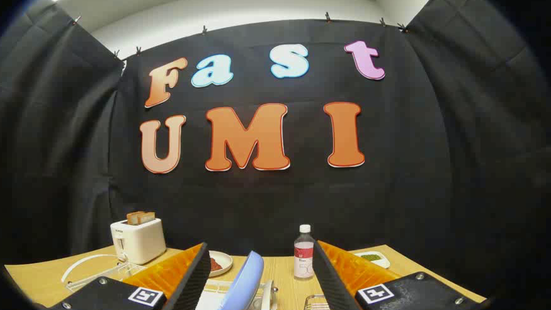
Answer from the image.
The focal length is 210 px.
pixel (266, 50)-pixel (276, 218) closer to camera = pixel (276, 218)
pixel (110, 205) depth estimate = 30.1 inches
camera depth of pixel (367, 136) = 30.5 inches
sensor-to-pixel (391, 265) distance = 17.9 inches
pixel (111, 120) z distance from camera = 33.4 inches
